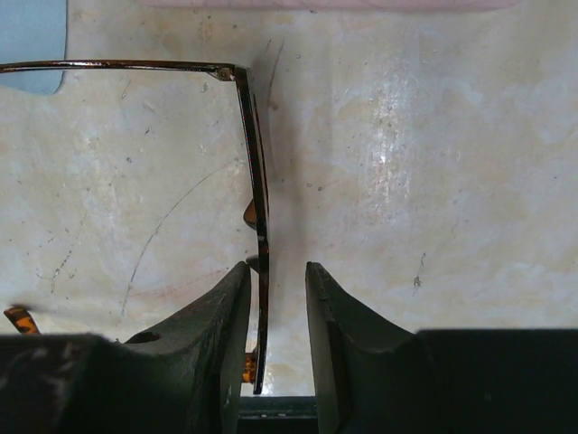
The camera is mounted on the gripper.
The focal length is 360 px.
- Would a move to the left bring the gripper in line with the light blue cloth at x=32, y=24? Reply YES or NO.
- YES
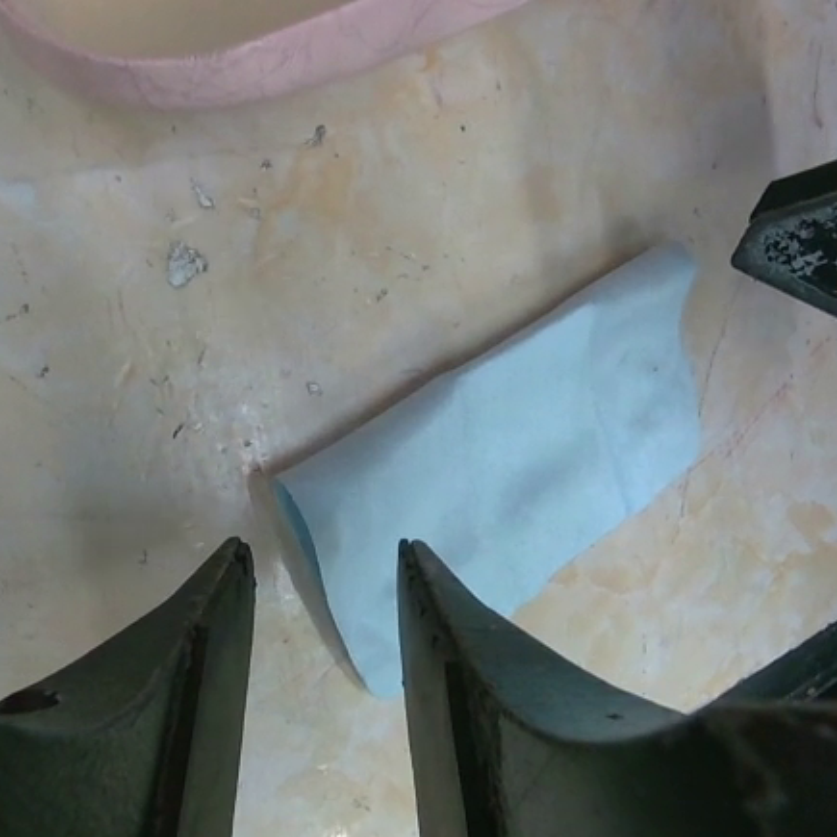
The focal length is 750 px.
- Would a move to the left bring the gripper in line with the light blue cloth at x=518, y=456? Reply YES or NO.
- NO
